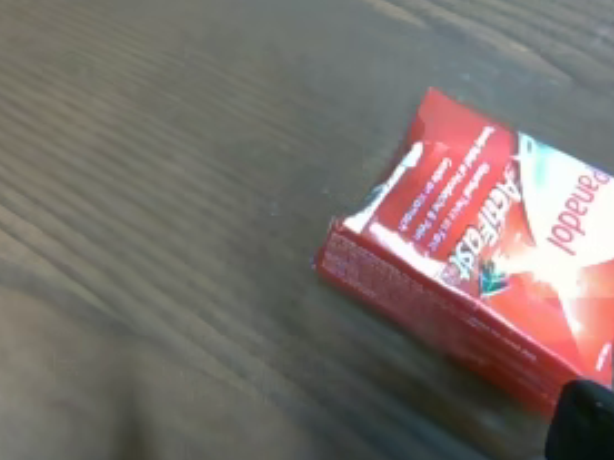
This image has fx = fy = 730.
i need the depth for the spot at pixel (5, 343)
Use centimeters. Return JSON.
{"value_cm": 21.3}
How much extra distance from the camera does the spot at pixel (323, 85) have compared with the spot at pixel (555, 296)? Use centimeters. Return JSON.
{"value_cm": 7.7}
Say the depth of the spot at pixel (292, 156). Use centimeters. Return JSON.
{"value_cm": 26.7}
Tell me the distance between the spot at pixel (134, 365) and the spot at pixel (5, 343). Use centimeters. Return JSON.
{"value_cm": 4.0}
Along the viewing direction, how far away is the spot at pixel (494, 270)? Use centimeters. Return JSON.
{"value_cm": 21.2}
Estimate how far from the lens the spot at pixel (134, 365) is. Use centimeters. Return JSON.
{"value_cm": 21.6}
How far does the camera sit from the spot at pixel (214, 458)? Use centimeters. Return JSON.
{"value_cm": 20.6}
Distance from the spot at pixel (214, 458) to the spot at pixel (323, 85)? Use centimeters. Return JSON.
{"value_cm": 15.0}
